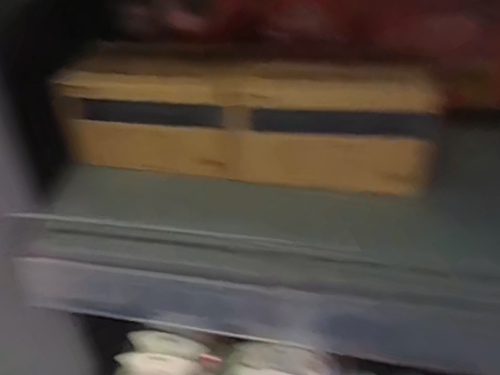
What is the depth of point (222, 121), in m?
0.392
